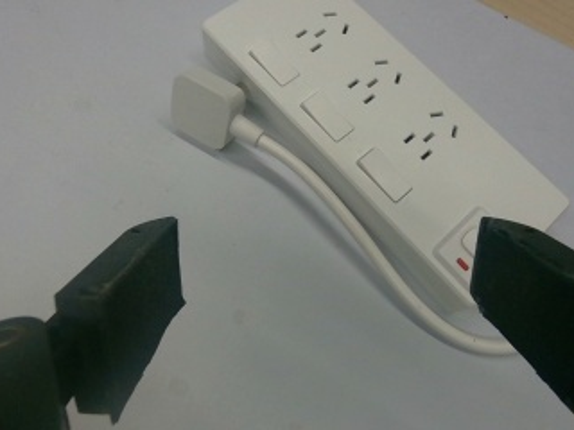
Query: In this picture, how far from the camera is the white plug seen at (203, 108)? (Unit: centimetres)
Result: ~20.3cm
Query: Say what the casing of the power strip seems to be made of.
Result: It seems to be made of hard plastic.
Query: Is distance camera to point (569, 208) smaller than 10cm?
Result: No
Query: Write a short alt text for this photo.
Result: A white power strip with its cable and plug lies on a pale surface between two dark gripper fingers.
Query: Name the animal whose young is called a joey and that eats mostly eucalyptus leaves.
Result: the koala
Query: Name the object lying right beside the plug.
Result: the power strip
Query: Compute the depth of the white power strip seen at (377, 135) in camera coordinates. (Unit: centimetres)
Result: ~20.6cm
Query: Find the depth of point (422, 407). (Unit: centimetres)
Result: ~18.9cm
